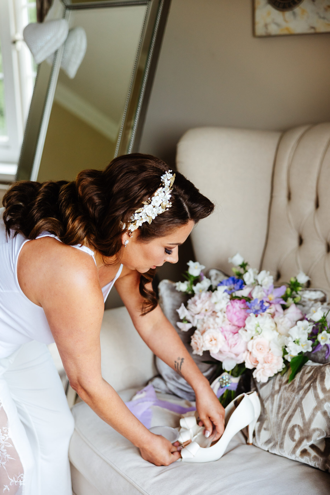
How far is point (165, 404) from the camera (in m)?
1.417
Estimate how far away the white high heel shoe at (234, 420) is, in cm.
117.7
